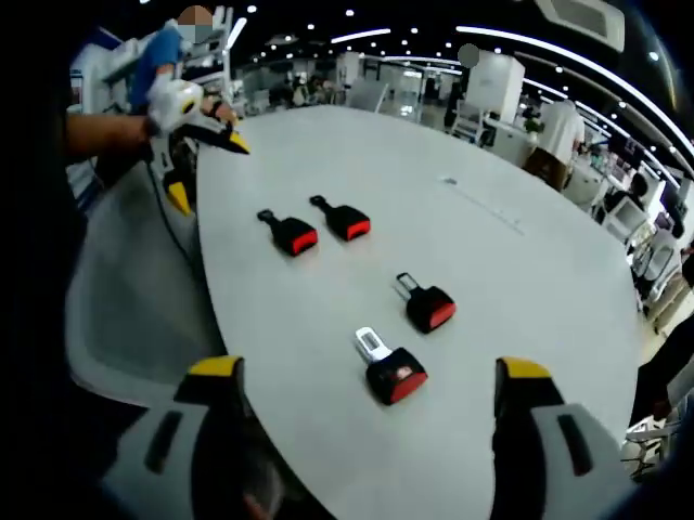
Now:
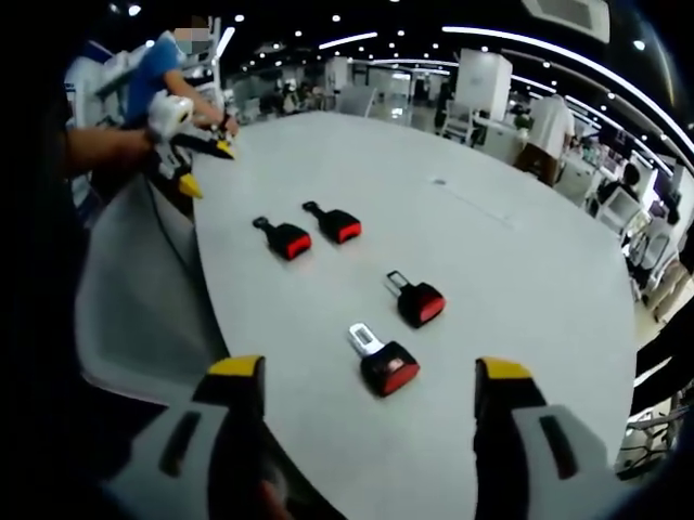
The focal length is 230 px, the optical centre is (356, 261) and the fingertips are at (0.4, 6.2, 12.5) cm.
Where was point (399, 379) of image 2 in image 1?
[406, 388]
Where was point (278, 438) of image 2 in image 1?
[273, 440]
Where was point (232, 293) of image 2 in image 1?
[234, 288]
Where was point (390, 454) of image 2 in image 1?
[395, 463]
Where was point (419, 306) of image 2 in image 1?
[428, 310]
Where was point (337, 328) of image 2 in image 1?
[343, 331]
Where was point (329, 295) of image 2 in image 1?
[335, 295]
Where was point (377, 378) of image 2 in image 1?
[383, 385]
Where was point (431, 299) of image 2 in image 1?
[441, 304]
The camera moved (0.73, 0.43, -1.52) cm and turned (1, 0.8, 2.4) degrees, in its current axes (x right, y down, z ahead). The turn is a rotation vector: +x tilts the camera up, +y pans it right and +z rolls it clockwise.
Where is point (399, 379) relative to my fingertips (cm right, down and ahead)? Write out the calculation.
Same point in image 1: (406, 388)
Lens distortion: too large to triangulate
Depth by eye: about 21.0 cm
Right of the camera: about 4.4 cm
Down from the camera: about 12.1 cm
Offset = (right, down, depth) - fingertips = (4.4, 12.1, 21.0) - (0.4, 6.2, 12.5) = (4.0, 5.9, 8.5) cm
Between the fingers? no
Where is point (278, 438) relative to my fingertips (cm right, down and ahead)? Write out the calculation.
Same point in image 1: (273, 440)
Lens distortion: too large to triangulate
Depth by eye: about 17.3 cm
Right of the camera: about -8.0 cm
Down from the camera: about 18.1 cm
Offset = (right, down, depth) - fingertips = (-8.0, 18.1, 17.3) - (0.4, 6.2, 12.5) = (-8.4, 11.9, 4.8) cm
Between the fingers? no
